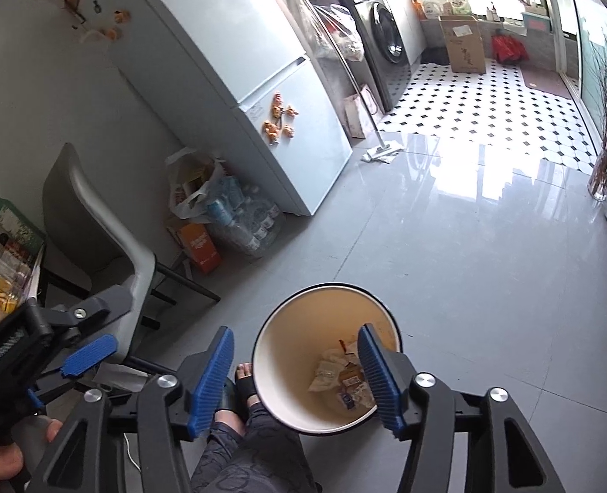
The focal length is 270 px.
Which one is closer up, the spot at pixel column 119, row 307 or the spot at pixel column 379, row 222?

The spot at pixel column 119, row 307

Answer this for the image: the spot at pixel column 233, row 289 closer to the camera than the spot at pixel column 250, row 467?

No

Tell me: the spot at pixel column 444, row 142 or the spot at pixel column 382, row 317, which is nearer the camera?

The spot at pixel column 382, row 317

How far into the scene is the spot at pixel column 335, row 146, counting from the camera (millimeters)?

1144 mm

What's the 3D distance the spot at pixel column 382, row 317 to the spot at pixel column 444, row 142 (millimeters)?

1103 mm

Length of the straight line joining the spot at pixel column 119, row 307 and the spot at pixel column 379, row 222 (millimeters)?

965 mm

